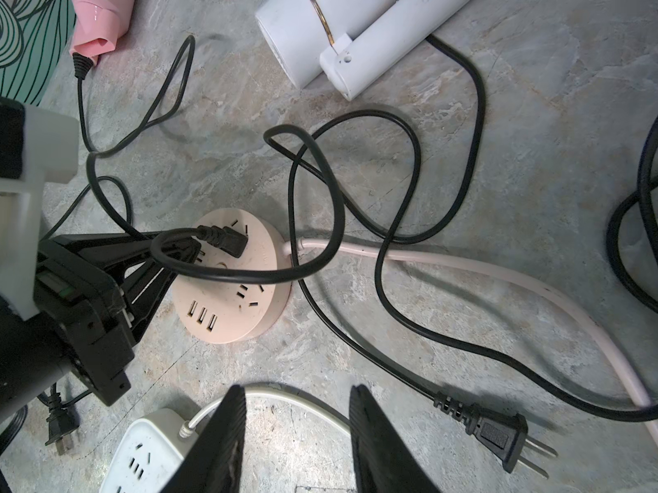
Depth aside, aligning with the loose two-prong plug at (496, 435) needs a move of 118 millimetres to the right and 76 millimetres down.
